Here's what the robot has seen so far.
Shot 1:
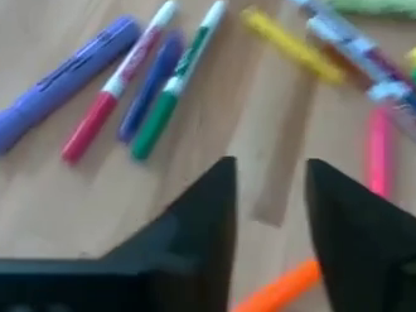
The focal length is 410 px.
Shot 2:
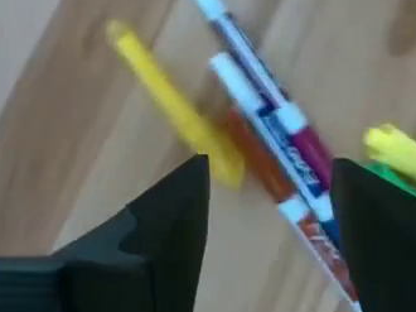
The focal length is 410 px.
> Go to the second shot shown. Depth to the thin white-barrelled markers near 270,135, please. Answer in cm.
18.4 centimeters
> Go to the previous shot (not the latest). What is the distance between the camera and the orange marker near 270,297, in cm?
21.4 centimeters
